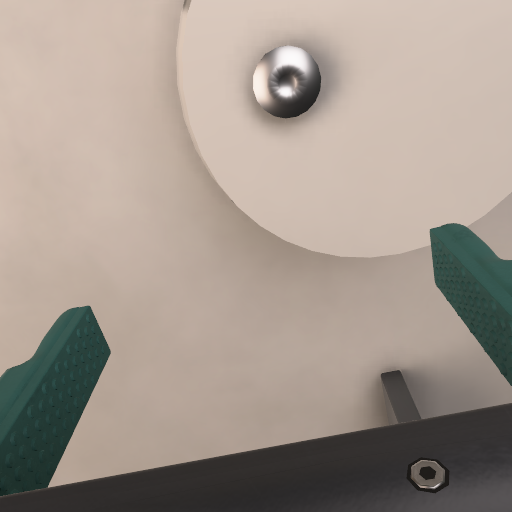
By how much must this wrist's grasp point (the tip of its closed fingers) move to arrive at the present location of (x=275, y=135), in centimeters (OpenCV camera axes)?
(1.1, -8.9, 14.5)

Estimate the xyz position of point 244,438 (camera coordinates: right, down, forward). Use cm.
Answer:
(-1.5, 23.1, 59.1)

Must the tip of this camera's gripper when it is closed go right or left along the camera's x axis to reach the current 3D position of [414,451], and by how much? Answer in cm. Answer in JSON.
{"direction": "right", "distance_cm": 1.8}

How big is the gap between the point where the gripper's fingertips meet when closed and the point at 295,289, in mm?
353

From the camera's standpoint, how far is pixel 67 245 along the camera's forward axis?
48.2 centimetres

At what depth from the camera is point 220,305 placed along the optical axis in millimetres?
511

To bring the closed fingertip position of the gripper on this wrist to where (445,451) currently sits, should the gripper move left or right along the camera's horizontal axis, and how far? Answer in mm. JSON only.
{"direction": "right", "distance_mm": 22}

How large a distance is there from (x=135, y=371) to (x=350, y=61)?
419 millimetres

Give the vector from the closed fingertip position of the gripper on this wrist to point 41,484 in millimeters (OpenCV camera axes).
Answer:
(-52, 42, -42)

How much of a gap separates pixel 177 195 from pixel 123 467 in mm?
383

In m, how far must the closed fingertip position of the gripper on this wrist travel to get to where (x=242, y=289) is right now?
0.351

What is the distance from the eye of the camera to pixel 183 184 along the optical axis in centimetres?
45.5

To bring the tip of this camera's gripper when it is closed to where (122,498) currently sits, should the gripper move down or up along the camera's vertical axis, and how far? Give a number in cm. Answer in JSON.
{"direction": "down", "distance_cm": 2.0}

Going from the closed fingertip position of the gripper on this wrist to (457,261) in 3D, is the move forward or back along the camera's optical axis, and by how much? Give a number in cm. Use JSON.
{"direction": "back", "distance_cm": 3.0}

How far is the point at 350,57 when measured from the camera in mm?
279

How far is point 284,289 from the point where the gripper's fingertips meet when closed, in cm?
35.2

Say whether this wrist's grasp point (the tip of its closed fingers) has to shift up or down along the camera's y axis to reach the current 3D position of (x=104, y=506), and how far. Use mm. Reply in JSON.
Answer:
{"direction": "down", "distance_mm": 21}

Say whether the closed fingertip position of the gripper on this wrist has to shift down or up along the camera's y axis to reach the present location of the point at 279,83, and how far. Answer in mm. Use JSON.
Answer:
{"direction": "up", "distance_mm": 112}

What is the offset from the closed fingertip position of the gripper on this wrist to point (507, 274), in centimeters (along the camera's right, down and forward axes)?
(5.7, -0.8, -4.4)
